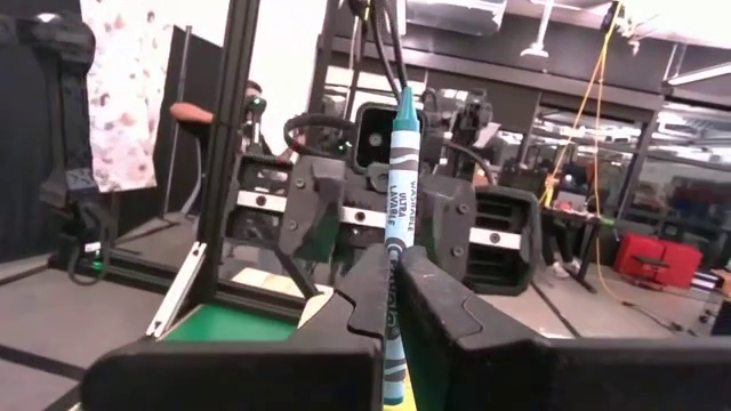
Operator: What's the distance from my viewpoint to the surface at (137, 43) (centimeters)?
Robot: around 238.4 cm
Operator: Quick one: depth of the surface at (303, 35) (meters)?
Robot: around 2.910 m
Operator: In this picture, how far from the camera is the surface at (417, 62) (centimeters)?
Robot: around 461.9 cm
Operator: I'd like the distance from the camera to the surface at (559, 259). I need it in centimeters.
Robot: around 427.0 cm
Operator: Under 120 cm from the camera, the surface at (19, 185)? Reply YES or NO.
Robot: NO
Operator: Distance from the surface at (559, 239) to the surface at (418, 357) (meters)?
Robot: around 4.737 m
